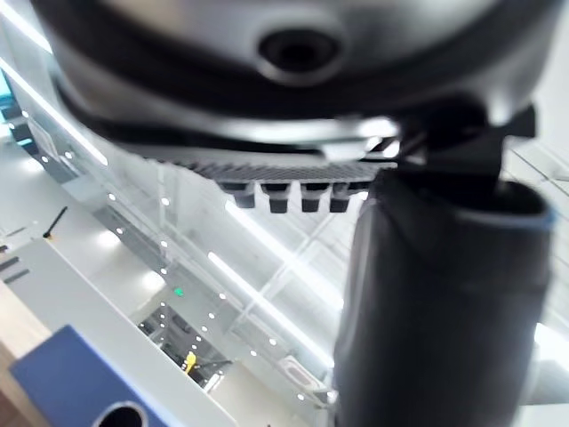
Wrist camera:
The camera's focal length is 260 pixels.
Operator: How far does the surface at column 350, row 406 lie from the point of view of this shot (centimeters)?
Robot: 6.7 centimeters.
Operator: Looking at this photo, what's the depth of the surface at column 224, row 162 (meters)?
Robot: 0.063 meters.
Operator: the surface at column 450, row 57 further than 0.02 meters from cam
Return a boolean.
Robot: True
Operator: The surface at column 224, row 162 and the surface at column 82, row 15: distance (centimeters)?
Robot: 3.5 centimeters.
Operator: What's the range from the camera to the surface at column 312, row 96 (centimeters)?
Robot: 4.5 centimeters.
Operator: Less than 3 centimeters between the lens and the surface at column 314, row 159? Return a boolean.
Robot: False
